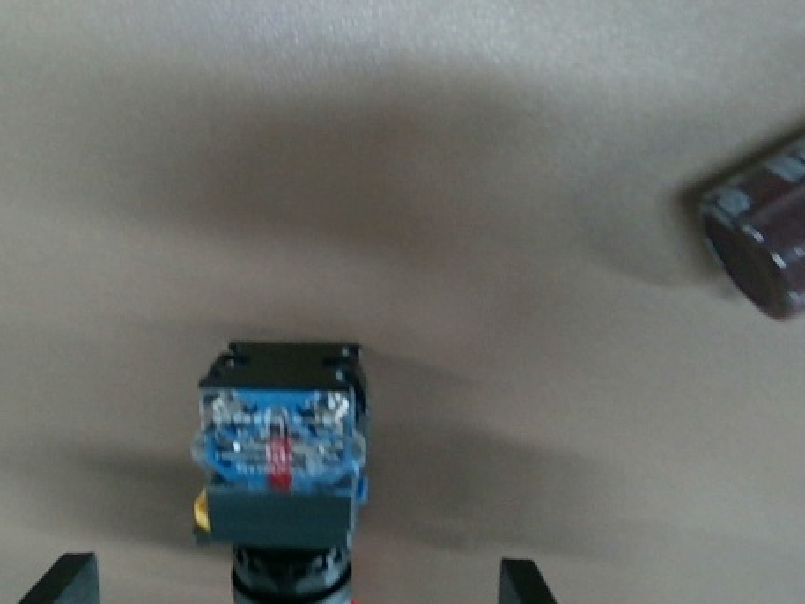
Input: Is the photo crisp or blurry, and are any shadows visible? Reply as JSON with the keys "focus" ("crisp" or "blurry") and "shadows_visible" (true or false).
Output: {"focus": "blurry", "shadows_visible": true}
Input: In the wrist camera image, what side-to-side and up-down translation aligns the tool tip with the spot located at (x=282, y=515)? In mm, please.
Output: 4 mm left and 20 mm up.
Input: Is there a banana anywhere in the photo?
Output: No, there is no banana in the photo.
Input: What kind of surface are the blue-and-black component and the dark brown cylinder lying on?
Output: They are lying on a plain beige-grey surface.
